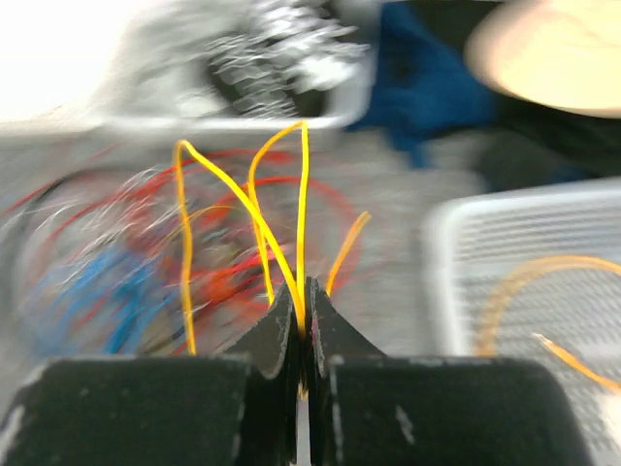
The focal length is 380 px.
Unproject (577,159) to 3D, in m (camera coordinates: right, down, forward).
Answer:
(0.282, -0.078, 0.394)

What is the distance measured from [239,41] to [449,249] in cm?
32.8

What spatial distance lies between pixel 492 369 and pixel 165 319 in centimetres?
44.8

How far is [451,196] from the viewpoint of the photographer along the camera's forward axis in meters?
0.471

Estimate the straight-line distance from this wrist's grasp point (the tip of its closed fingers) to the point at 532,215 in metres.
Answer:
0.310

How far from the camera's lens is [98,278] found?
0.464 metres

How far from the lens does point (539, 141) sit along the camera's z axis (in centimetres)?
41.9

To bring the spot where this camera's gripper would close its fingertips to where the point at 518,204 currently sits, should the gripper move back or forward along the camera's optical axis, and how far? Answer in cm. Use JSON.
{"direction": "forward", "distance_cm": 20.2}

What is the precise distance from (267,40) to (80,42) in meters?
0.411

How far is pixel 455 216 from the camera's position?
1.158ft

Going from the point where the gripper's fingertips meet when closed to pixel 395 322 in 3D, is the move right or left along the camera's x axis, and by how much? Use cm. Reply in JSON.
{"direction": "right", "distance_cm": 9.7}

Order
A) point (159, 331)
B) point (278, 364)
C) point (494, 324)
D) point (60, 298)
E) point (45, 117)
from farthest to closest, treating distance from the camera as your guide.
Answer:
point (45, 117), point (60, 298), point (159, 331), point (494, 324), point (278, 364)

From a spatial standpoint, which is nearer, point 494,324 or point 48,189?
point 494,324

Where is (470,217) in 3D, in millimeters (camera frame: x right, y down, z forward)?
(153, -15, 358)

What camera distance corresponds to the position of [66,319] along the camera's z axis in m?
0.453

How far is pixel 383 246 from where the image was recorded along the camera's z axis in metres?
0.454

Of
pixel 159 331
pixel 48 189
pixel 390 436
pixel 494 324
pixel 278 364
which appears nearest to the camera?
pixel 390 436

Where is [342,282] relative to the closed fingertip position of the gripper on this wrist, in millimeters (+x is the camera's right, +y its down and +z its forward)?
(41, 35, 291)

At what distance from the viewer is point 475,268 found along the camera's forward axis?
1.386ft

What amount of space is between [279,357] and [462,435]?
49mm

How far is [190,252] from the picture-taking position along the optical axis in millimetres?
468

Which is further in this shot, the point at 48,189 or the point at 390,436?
the point at 48,189

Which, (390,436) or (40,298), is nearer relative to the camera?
(390,436)

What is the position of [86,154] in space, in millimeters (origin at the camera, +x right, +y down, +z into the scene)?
(-328, -117, 555)

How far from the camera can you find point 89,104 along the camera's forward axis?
485 millimetres

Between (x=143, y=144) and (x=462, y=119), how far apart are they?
0.402m

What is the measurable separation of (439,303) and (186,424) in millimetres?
421
